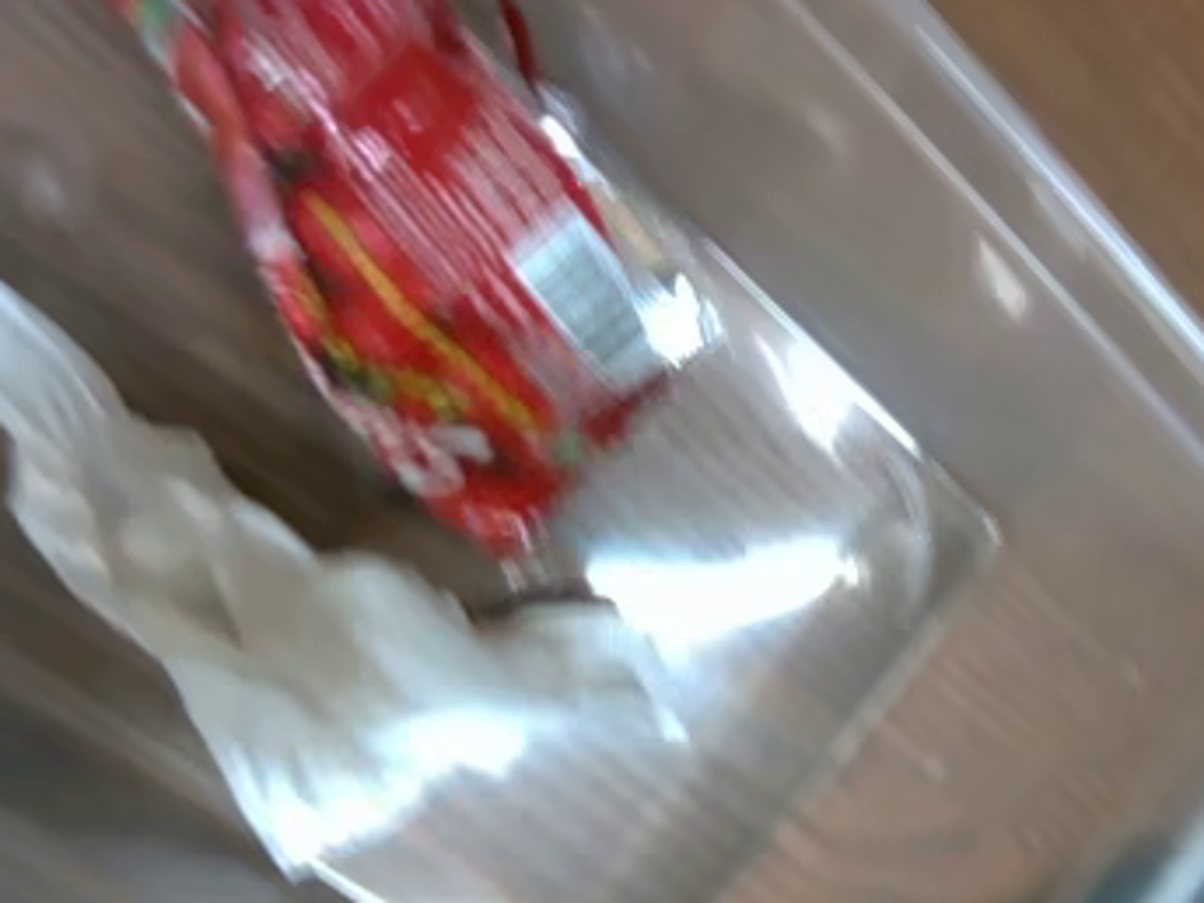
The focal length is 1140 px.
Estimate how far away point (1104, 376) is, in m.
0.185
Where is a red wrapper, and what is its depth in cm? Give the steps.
Location: (446, 274)
Edge pixels: (262, 282), (547, 133)
Apparent span = sqrt((547 - 262)^2 + (282 - 133)^2) = 322 px
Actual span: about 5.6 cm
Depth = focal length * actual span / apparent span = 1140 * 5.6 / 322 = 19.8 cm
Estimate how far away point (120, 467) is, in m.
0.194
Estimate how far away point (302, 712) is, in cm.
21.5
